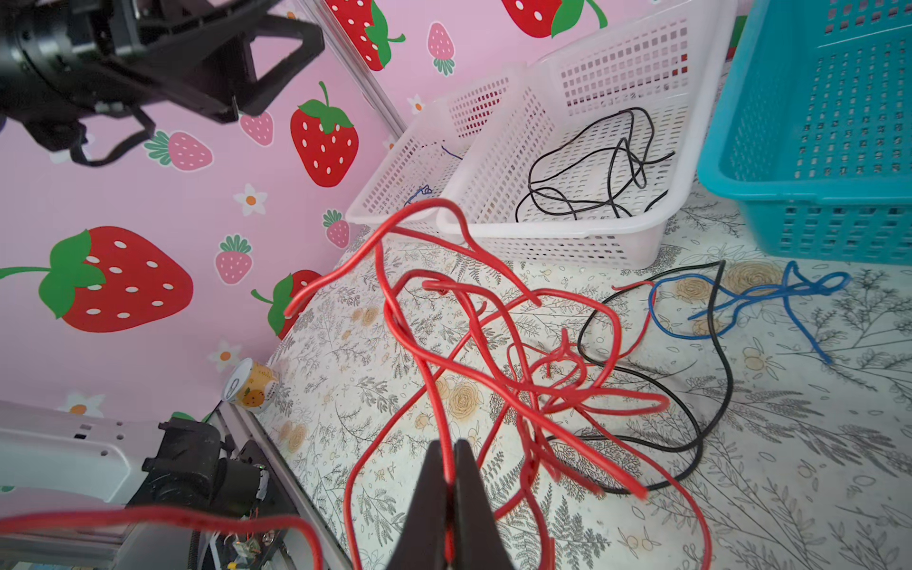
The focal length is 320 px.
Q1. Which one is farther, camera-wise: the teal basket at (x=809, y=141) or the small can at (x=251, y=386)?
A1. the small can

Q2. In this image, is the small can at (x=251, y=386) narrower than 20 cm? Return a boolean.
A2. true

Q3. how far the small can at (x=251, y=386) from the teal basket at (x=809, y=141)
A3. 78.9 cm

